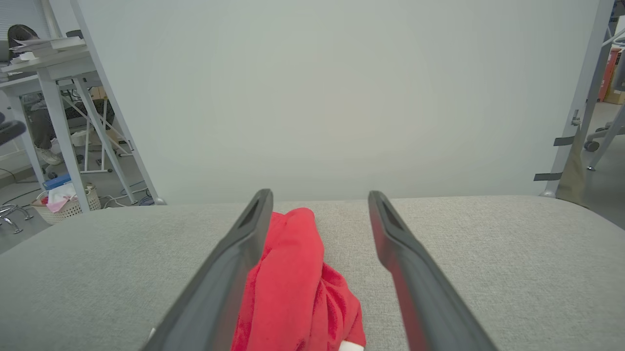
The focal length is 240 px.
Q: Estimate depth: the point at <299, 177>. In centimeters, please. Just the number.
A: 71.0
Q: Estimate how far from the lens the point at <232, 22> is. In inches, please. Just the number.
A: 21.7
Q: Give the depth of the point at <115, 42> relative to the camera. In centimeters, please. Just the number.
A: 62.1
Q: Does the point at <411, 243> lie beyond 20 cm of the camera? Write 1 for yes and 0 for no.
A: 0
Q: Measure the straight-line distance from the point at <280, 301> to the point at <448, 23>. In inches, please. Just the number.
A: 23.6
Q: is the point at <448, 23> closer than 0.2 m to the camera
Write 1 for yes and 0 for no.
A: 0
